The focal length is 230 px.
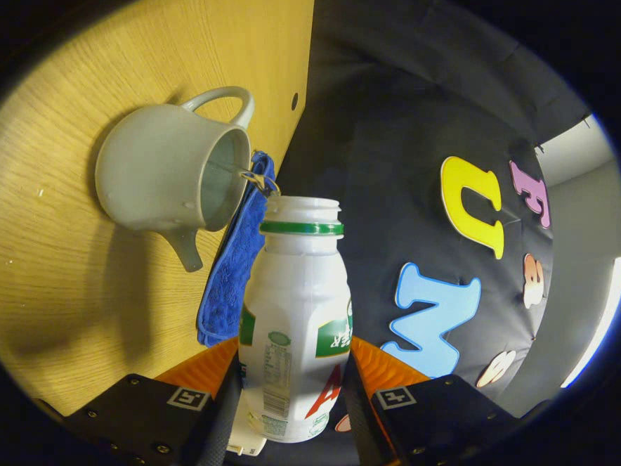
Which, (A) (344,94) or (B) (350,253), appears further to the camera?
(A) (344,94)

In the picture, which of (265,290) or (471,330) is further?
(471,330)

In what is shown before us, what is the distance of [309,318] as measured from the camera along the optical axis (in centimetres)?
8.3

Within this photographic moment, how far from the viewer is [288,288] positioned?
8.6cm

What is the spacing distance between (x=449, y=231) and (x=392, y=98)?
52.9 centimetres

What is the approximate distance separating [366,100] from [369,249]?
1.821ft

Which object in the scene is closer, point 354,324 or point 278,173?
point 354,324

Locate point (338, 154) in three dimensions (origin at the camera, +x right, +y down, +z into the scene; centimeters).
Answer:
(7.8, -23.5, 56.1)

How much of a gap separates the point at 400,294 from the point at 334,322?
438mm

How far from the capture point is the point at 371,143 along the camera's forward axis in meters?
0.567

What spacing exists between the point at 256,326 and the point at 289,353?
0.065 feet

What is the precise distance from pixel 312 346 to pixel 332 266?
0.132 feet

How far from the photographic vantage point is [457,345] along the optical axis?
0.440 meters

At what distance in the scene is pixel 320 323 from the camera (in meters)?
0.085

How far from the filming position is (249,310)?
0.089 m

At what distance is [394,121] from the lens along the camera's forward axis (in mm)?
586

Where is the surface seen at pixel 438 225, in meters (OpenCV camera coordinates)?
(0.329, -0.023, 0.506)

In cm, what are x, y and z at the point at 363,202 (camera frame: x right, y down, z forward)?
(12.8, -8.2, 52.3)

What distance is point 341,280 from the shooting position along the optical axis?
0.313 ft

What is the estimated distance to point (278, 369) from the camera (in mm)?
83

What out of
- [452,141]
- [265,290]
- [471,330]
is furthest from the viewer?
[452,141]

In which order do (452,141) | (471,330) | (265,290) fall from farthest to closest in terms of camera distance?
(452,141), (471,330), (265,290)
